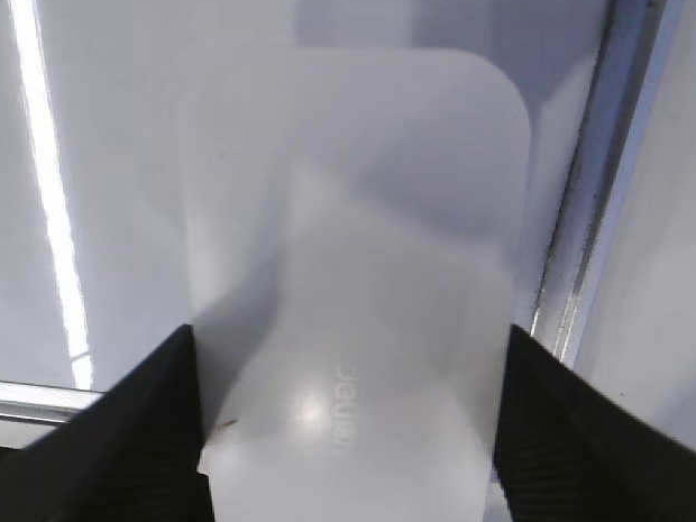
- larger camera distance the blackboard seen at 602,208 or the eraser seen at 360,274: The blackboard.
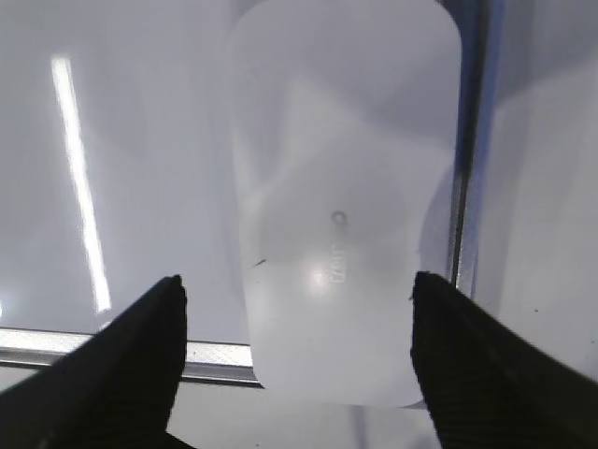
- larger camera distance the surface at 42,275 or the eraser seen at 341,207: The surface at 42,275.
